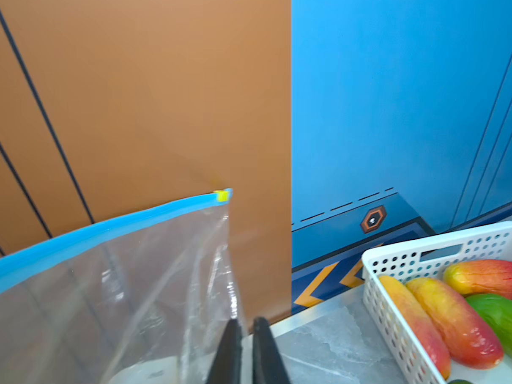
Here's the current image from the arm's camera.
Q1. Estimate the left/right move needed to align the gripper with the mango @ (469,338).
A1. Right by 26.2cm.

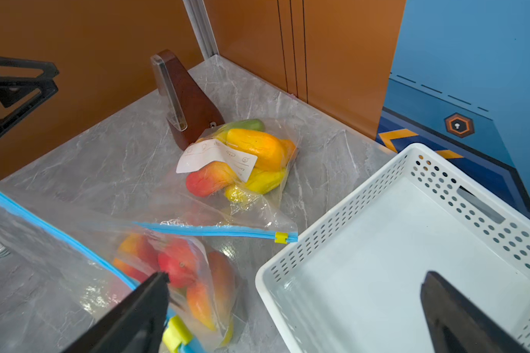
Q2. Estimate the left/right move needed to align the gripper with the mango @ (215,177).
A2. Left by 14.3cm.

